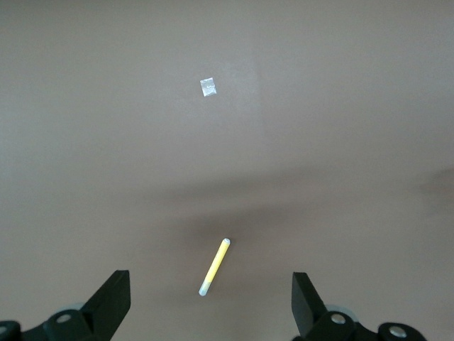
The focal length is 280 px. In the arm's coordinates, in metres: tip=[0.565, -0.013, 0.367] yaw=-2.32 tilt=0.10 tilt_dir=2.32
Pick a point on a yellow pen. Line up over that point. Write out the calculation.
Yellow pen: pixel (214, 267)
Spot straight below the gripper: (225, 169)
Offset right in the image ≈ -0.026 m
Offset up in the image ≈ -0.199 m
Image right, in the arm's axes = (cos(yaw), sin(yaw)) = (cos(-2.32), sin(-2.32)) = (-0.681, -0.732)
Image up, in the arm's axes = (-sin(yaw), cos(yaw)) = (0.732, -0.681)
Move = offset right × image right + offset up × image up = -0.026 × (-0.681, -0.732) + (-0.199) × (0.732, -0.681) = (-0.128, 0.155) m
New position = tip + move = (0.565, -0.013) + (-0.128, 0.155) = (0.437, 0.142) m
Length of the move = √((-0.128)² + 0.155²) = 0.201 m
Lined up before the move (within 0.02 m)? 0.201 ≥ 0.02, so no
